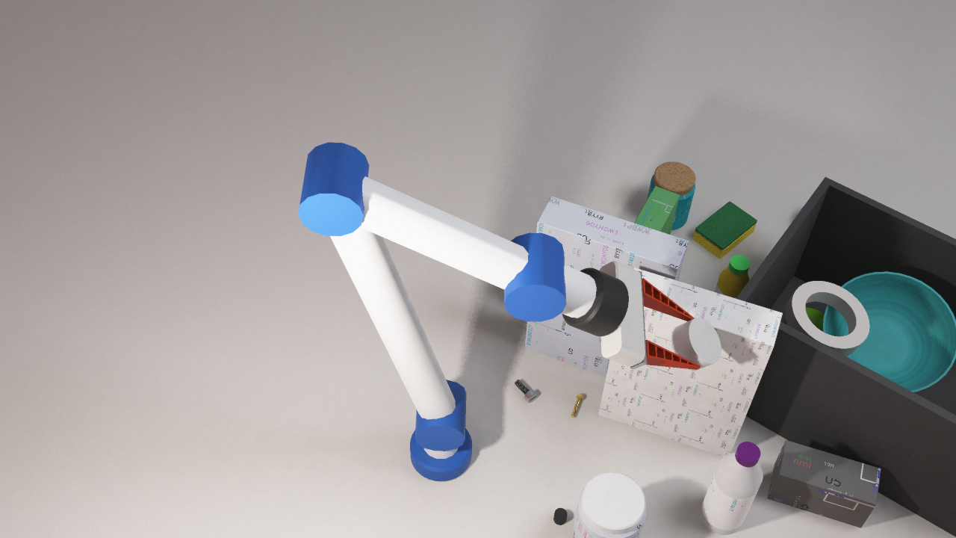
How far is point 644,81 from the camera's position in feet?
6.971

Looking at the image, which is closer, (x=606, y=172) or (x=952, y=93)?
(x=606, y=172)

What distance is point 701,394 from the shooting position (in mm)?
1520

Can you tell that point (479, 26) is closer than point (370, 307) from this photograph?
No

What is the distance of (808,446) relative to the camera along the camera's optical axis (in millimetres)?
1612

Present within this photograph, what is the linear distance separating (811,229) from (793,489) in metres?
0.426

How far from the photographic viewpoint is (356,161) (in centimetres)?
116.4

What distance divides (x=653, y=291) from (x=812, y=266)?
54.4 cm

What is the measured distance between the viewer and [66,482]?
1560 mm

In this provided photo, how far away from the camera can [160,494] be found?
1.552 metres

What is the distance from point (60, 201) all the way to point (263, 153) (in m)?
0.352

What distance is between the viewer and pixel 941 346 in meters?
1.596

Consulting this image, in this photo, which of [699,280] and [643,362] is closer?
[643,362]

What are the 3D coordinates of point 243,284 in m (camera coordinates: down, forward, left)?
(0.025, 1.790, 0.380)

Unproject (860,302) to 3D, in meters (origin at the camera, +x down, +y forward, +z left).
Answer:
(0.051, 1.649, -0.570)

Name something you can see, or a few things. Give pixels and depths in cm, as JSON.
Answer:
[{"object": "box", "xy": [702, 394], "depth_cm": 151.8}, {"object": "bowl", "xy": [901, 329], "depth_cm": 164.0}]

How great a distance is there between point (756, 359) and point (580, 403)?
1.076 ft

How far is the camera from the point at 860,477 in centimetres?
151.6
